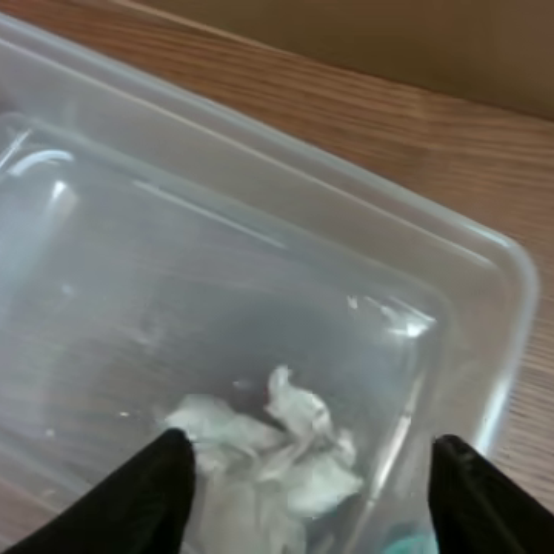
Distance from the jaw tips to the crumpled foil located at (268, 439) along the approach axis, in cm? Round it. 13 cm.
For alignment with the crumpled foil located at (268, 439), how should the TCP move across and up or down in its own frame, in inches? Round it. Left by 1 in, down by 5 in.
